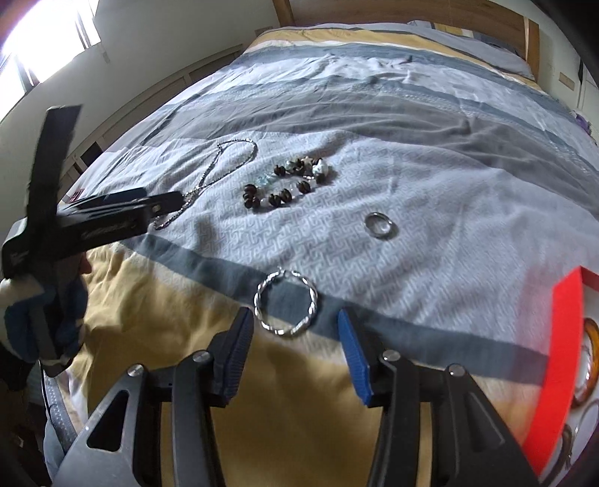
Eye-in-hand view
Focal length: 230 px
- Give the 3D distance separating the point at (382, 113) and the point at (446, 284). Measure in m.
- approximately 0.240 m
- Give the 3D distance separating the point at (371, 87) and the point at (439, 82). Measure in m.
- approximately 0.206 m
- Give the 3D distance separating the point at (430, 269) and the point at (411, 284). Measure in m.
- approximately 0.018 m
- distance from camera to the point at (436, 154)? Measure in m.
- approximately 0.188 m
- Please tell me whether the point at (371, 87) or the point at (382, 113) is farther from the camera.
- the point at (371, 87)
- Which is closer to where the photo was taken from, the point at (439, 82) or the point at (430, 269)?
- the point at (430, 269)
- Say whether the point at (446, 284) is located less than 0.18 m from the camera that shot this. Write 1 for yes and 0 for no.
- 1
